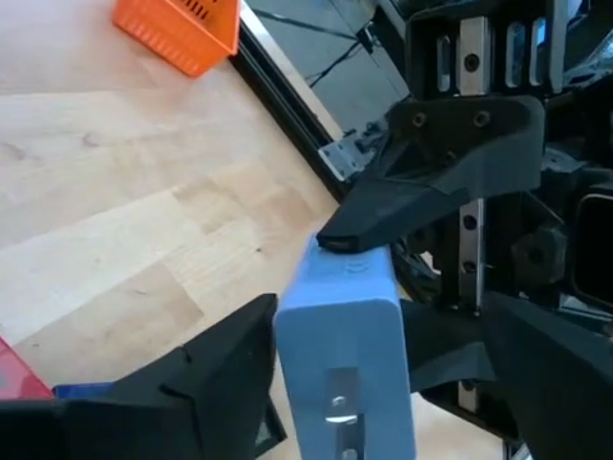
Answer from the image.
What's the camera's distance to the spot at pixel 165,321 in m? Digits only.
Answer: 0.275
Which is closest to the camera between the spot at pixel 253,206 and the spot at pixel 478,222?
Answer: spot at pixel 478,222
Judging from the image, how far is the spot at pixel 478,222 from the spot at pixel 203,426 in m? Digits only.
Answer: 0.130
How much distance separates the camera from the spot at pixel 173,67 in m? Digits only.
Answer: 0.439
